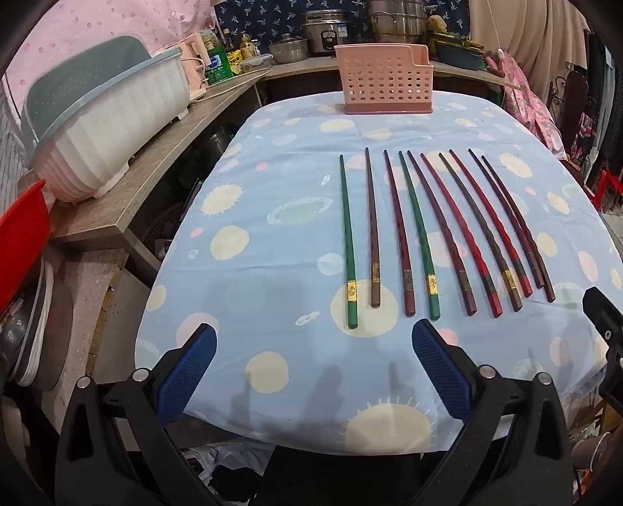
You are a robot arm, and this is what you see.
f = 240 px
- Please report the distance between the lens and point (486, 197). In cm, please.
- About 22.8 centimeters.
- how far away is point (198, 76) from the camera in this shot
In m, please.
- About 0.627 meters.
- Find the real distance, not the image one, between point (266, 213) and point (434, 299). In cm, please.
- approx 20.3 centimeters
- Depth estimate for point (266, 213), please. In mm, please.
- 278 millimeters or so.
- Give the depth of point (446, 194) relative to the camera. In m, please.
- It's about 0.242 meters away.
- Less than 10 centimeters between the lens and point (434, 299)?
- nope
